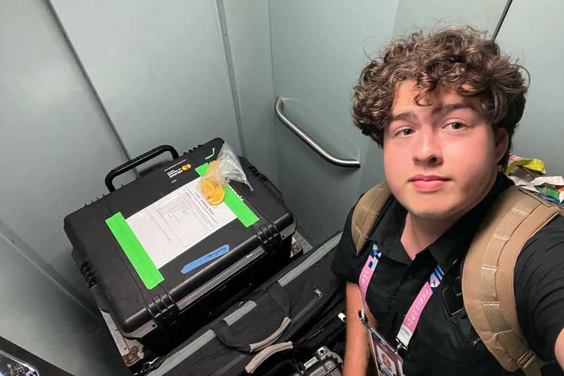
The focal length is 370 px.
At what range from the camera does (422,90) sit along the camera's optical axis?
54 centimetres

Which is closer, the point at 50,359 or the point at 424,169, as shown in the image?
the point at 424,169

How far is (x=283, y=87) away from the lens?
124 centimetres

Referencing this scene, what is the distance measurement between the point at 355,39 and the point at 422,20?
0.60ft

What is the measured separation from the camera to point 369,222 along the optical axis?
761mm

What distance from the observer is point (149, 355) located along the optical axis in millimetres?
880

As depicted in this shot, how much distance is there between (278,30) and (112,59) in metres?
0.47

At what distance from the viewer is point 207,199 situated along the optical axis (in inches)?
36.5

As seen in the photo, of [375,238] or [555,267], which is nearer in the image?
[555,267]

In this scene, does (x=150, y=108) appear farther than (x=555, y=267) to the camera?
Yes

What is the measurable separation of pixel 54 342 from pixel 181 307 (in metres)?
0.28

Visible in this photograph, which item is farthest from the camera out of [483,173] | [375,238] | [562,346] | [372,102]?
[375,238]

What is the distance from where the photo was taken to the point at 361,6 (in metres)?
0.79

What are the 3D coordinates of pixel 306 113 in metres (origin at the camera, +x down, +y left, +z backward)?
(-0.24, -0.08, -1.18)

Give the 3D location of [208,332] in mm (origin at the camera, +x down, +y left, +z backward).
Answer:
(337, 170, -854)

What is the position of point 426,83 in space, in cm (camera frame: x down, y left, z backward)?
(-15, -21, -53)

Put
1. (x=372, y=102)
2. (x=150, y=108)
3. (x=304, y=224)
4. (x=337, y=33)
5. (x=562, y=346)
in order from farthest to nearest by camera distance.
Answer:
(x=304, y=224) → (x=150, y=108) → (x=337, y=33) → (x=372, y=102) → (x=562, y=346)

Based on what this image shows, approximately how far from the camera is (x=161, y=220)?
2.92ft

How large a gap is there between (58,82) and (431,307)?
94cm

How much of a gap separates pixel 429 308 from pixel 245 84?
0.87m

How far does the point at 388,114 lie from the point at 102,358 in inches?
41.7

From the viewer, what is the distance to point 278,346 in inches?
32.4

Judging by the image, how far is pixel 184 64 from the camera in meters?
1.04
